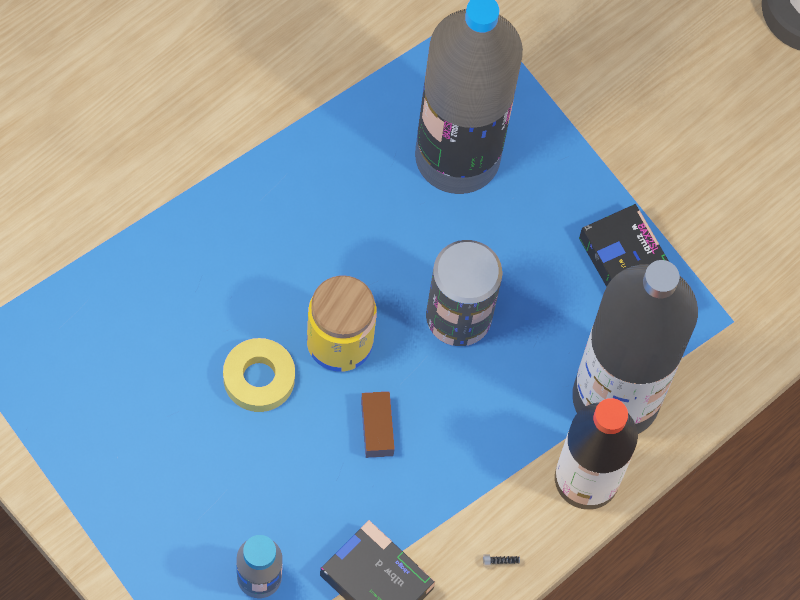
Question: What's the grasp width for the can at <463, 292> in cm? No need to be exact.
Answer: 6 centimetres

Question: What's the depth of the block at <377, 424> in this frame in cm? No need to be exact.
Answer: 255 centimetres

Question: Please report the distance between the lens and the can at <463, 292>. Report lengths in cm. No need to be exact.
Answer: 250 centimetres

